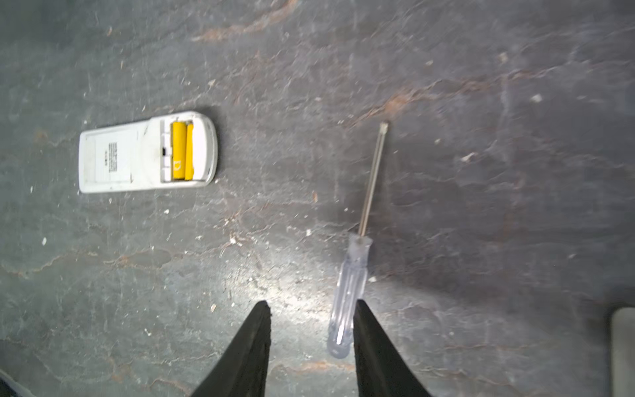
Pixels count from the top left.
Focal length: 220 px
my fingertips and the screwdriver at (x=354, y=272), less than 10 cm apart? Write 1 for yes and 0 for no.
Answer: 1
